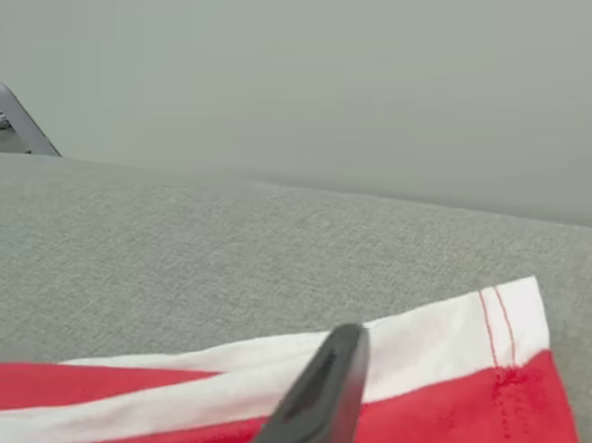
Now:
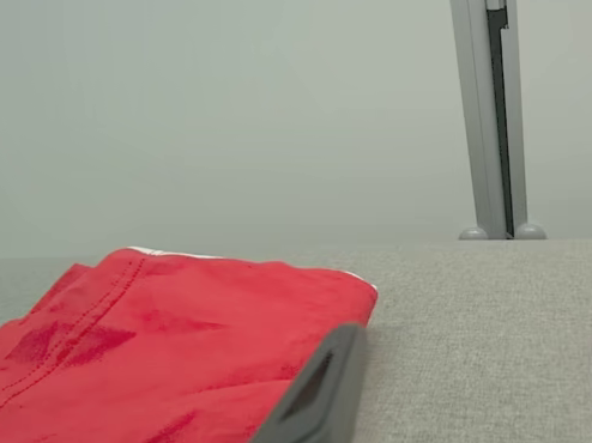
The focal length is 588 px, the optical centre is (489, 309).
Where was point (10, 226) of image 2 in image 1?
[98, 68]
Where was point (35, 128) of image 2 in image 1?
out of view
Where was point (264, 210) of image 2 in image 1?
[387, 76]
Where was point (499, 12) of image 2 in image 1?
out of view
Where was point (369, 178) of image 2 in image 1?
[545, 42]
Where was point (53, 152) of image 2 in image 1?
out of view
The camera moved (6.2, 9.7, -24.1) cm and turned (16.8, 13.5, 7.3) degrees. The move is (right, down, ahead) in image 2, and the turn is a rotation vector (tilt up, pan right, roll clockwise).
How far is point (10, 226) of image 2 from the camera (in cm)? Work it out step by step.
Same point in image 1: (98, 68)
Lens distortion: too large to triangulate
Estimated depth ≈ 84.9 cm
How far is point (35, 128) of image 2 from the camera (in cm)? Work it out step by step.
Same point in image 1: out of view, so can't triangulate
Estimated depth ≈ 75.2 cm
